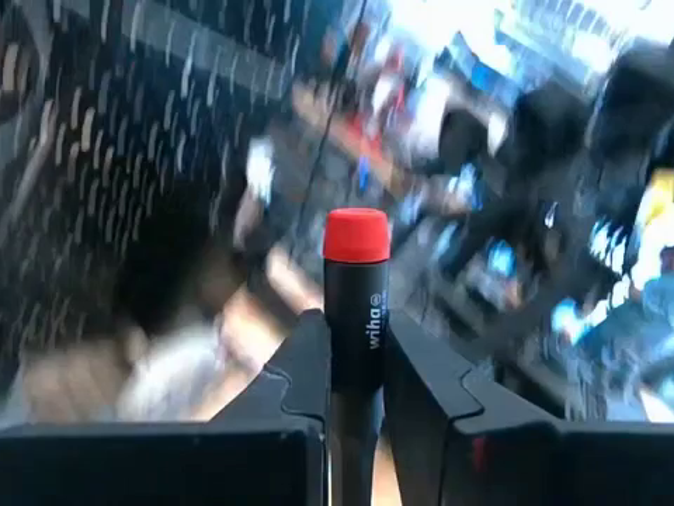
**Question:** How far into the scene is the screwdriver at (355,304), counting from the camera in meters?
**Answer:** I'd say 0.095 m.

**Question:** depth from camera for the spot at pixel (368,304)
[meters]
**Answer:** 0.095 m.

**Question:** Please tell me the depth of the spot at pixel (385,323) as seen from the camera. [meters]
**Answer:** It's about 0.098 m away.

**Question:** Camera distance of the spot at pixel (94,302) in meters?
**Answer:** 0.367 m or so.

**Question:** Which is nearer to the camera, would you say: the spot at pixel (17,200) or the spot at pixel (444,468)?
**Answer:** Looks like the spot at pixel (444,468).

